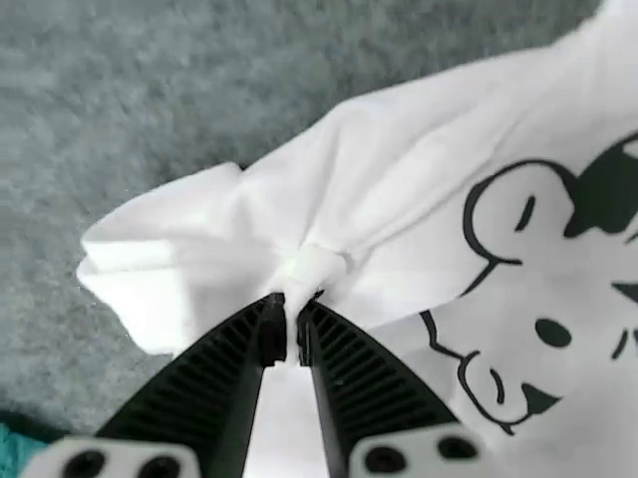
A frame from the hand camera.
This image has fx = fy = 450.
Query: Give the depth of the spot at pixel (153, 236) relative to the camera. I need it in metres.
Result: around 0.125 m
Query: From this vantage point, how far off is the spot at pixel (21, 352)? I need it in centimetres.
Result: around 15.4 cm
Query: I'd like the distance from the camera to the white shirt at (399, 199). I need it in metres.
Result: around 0.119 m
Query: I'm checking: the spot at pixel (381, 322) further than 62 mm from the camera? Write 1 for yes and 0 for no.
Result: 1
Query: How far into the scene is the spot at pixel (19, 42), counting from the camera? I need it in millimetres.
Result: around 112 mm
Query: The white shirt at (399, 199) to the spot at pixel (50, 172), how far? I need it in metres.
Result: around 0.096 m
